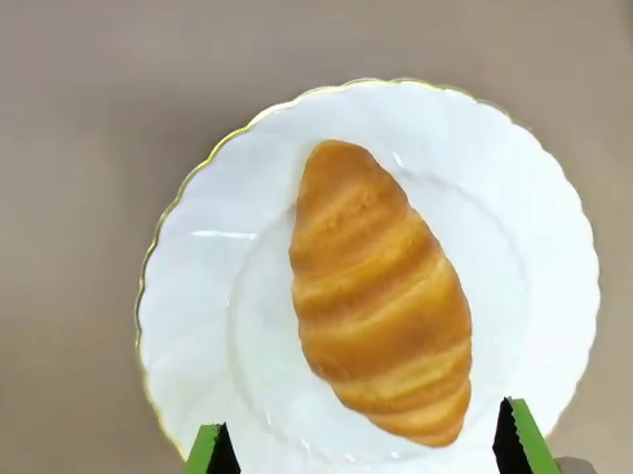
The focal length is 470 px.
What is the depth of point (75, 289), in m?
0.194
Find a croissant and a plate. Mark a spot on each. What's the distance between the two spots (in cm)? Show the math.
Croissant: pixel (379, 305), depth: about 16.8 cm
Plate: pixel (189, 300), depth: about 19.0 cm
Offset across the image: about 7.6 cm
Depth offset = 19.0 - 16.8 = 2.2 cm
Total distance = sqrt(offset across the image^2 + depth offset^2) = sqrt(7.6^2 + 2.2^2) = 7.9 cm
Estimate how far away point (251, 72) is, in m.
0.178
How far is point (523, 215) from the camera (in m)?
0.201
